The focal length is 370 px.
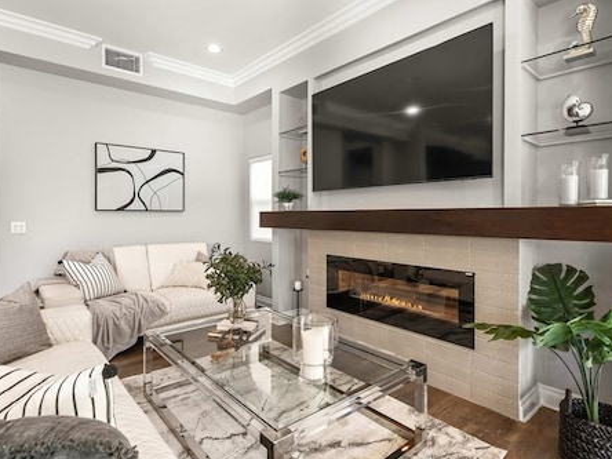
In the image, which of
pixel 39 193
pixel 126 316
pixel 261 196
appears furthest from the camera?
pixel 261 196

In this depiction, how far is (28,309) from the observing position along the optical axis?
1.90 meters

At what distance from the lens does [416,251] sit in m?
2.56

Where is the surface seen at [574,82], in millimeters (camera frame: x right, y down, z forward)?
(1521, -842, 2082)

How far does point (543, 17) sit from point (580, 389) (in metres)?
2.08

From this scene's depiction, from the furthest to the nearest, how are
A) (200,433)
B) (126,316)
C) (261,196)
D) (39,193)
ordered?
(261,196), (39,193), (126,316), (200,433)

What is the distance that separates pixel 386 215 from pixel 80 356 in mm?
1967

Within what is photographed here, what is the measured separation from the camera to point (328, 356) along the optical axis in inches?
73.9

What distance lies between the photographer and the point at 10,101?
325cm

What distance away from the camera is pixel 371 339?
9.45 feet

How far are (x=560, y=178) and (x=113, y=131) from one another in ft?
12.9

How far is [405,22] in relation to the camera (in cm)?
257

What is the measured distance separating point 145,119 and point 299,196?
1.99 metres

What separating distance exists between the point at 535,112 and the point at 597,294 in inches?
42.7

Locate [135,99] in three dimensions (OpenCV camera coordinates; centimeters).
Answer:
(-187, -143, 395)

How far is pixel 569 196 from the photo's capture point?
190cm

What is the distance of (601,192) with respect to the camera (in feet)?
6.00

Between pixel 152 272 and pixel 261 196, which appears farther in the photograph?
pixel 261 196

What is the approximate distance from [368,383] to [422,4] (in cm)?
241

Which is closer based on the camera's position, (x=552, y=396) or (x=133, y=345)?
(x=552, y=396)

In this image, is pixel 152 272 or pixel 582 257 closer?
pixel 582 257

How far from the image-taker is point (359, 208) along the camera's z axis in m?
3.15

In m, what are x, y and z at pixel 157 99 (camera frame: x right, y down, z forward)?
(-1.68, -1.48, 4.10)
